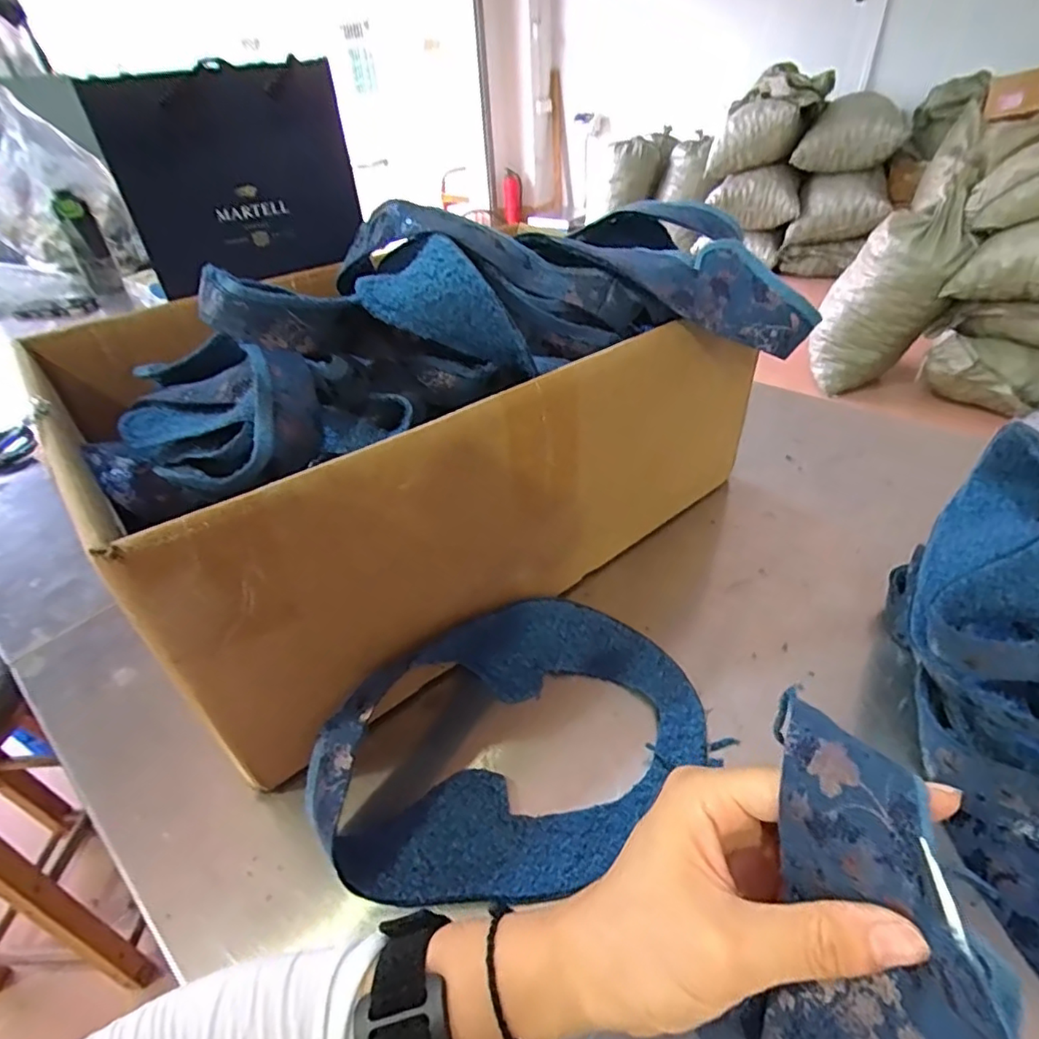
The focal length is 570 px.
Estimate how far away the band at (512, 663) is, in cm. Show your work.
Edges: (309, 763), (713, 761)
True size ≈ 25.2 cm
Size in pixels = √((713 − 309)² + (763 − 761)²) = 404 px
Depth = focal length × true size / size in pixels = 570 × 25.2 / 404 = 35.6 cm
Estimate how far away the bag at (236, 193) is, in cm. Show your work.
Edges: (107, 168), (341, 116)
True size ≈ 21.3 cm
Size in pixels = √((341 − 107)² + (168 − 116)²) = 240 px
Depth = focal length × true size / size in pixels = 570 × 21.3 / 240 = 50.6 cm
